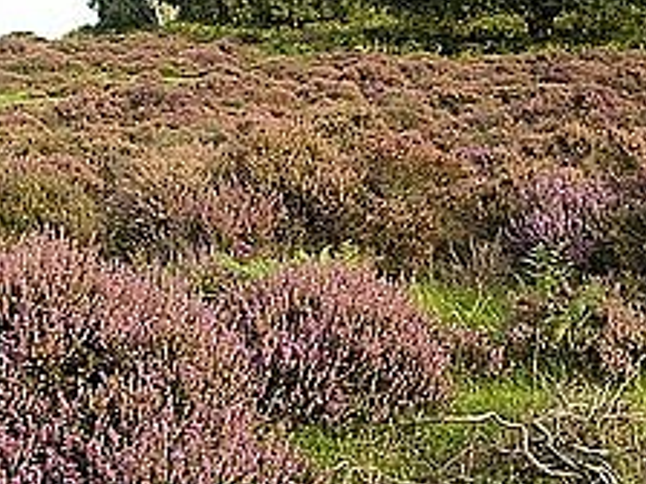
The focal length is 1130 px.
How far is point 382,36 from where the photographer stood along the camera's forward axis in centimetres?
3096

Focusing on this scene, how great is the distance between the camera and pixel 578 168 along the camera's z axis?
8.86 meters

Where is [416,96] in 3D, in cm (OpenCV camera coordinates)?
(130, -203, 1574)

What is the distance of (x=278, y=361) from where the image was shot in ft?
15.8

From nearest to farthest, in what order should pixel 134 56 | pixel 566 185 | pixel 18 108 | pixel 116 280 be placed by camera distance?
pixel 116 280 < pixel 566 185 < pixel 18 108 < pixel 134 56

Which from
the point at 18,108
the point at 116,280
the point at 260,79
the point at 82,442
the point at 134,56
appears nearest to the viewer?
the point at 82,442

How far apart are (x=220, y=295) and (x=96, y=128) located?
28.6 feet

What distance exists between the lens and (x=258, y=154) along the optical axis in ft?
26.7

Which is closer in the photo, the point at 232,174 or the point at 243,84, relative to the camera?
the point at 232,174

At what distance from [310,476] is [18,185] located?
4435mm

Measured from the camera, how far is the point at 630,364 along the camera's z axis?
5.40m

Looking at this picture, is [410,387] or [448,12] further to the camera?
[448,12]

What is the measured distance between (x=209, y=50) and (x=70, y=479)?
1007 inches

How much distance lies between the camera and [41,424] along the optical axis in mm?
3989

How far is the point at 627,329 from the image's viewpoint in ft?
18.3

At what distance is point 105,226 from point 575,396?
3735 millimetres

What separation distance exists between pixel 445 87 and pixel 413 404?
12.4 m

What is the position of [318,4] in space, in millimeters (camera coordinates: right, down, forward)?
(-158, -9090, 42687)

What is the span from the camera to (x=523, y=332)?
5576mm

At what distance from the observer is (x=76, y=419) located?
4.04 m

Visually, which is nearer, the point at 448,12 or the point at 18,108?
the point at 18,108

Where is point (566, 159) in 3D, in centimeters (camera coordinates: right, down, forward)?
(197, -68, 935)

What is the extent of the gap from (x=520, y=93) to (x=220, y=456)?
12409mm
